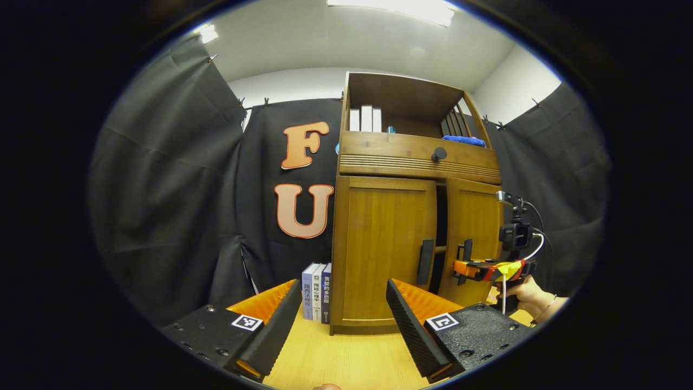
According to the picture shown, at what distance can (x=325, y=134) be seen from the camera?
0.939 metres

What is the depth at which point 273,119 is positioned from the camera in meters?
0.991

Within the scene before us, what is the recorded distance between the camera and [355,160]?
464 millimetres

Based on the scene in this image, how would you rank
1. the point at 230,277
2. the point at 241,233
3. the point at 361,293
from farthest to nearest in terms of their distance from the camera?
the point at 241,233
the point at 230,277
the point at 361,293

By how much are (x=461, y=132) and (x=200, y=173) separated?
49.71 inches

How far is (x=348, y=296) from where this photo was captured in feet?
1.331

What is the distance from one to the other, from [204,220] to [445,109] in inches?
55.82

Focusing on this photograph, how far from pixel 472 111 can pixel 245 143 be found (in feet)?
4.215

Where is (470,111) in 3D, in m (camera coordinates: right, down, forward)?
(0.584, -0.456, 0.550)

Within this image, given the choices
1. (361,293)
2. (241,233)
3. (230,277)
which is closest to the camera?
(361,293)

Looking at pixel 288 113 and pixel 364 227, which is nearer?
pixel 364 227

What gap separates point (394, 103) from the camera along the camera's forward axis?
79.4 centimetres

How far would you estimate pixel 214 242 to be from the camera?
65.2cm

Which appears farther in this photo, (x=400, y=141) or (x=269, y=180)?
(x=269, y=180)

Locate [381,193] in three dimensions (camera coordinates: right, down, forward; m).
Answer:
(0.096, -0.014, 0.446)

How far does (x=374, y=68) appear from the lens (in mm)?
1620

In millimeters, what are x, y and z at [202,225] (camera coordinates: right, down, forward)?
(-652, 142, 582)

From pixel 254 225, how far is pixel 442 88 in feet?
4.365

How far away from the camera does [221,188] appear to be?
2.463 feet

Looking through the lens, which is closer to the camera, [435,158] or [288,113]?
[435,158]

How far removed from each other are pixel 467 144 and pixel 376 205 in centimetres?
41.1

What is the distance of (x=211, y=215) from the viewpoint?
66.4 centimetres

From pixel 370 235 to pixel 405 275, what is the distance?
16.7cm
